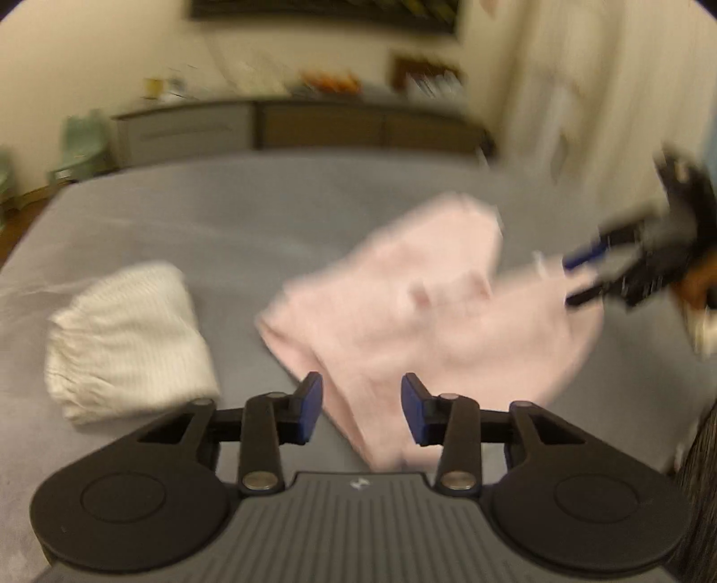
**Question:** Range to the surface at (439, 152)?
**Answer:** 59.3 inches

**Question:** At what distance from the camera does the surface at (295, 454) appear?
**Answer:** 6.9 inches

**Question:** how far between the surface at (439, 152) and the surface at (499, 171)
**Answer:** 40.1 inches

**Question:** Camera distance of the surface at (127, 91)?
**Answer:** 42.5 inches

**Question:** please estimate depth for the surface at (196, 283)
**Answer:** 10.6 inches

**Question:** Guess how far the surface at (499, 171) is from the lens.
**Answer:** 24.3 inches

